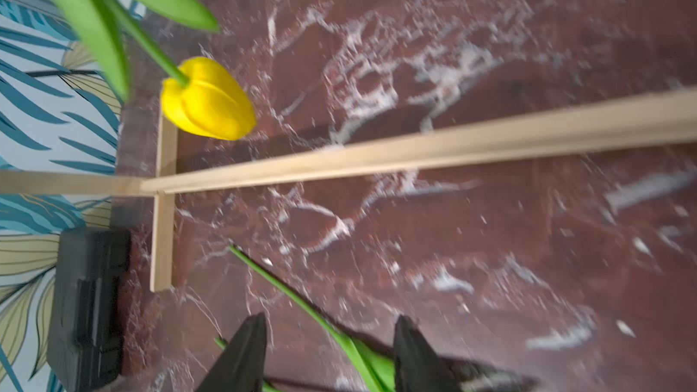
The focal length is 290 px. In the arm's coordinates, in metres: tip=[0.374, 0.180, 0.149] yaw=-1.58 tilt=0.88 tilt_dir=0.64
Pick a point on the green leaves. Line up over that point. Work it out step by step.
Green leaves: pixel (373, 365)
Spot straight below the gripper: (442, 277)
Gap right in the image ~ -0.050 m
Gap up in the image ~ -0.061 m
Image right, in the arm's axes = (cos(yaw), sin(yaw)) = (cos(-1.58), sin(-1.58)) = (-0.009, -1.000)
Image up, in the arm's axes = (-sin(yaw), cos(yaw)) = (1.000, -0.009)
Move = gap right * image right + gap up * image up = -0.050 * (-0.009, -1.000) + (-0.061) * (1.000, -0.009) = (-0.061, 0.051) m
Target = tip + move = (0.374, 0.180) + (-0.061, 0.051) = (0.313, 0.231) m
Distance to move = sqrt((-0.061)**2 + 0.051**2) = 0.080 m
Lined up before the move (within 0.02 m)? 0.080 >= 0.02, so no
